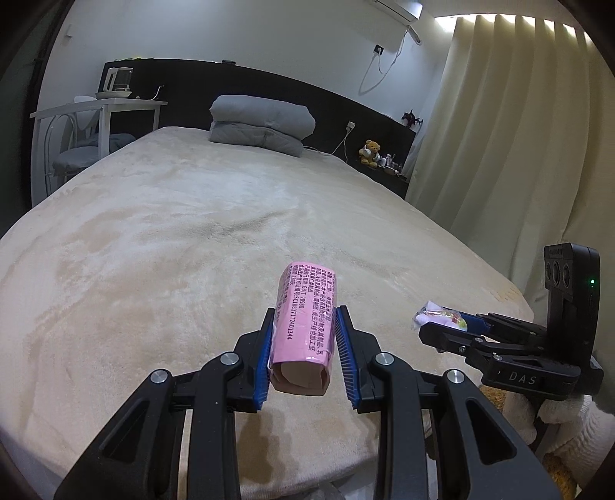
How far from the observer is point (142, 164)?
0.567 metres

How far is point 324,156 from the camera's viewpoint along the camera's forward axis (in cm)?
177.8

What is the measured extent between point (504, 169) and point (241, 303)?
5.511 feet

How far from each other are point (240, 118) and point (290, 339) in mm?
1485

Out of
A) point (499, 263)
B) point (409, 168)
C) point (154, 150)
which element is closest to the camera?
point (154, 150)

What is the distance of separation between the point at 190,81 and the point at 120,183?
1.495m

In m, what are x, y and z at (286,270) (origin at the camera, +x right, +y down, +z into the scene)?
(-0.012, 0.007, 0.127)

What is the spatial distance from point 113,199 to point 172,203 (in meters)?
0.139

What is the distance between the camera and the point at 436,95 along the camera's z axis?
1.811 m

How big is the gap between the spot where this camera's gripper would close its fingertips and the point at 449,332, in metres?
0.110

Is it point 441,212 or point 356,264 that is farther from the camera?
point 441,212

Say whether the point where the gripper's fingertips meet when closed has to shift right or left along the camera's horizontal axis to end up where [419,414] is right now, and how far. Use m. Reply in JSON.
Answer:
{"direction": "right", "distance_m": 0.031}

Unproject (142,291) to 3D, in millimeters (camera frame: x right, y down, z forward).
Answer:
(-182, 38, 211)

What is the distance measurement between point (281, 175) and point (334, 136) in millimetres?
1361

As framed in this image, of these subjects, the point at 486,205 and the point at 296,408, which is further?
the point at 486,205

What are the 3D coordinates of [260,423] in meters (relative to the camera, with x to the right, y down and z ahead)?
(-0.043, 0.147, 0.170)

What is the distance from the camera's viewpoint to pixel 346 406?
209 mm

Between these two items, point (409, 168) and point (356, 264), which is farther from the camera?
point (409, 168)

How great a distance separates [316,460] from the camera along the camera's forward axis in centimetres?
15.9

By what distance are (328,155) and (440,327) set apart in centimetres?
196.2

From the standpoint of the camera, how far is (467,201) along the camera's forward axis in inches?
57.16

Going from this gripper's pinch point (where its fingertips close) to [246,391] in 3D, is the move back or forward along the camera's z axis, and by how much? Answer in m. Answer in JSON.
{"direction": "back", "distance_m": 0.063}

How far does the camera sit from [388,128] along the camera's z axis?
2.019 m

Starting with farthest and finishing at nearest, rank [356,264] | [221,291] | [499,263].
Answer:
[499,263] → [356,264] → [221,291]

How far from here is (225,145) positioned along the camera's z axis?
1171 mm

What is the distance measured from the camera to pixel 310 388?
0.097 metres

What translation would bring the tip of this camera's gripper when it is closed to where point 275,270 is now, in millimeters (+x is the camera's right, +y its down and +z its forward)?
(-48, -14, 211)
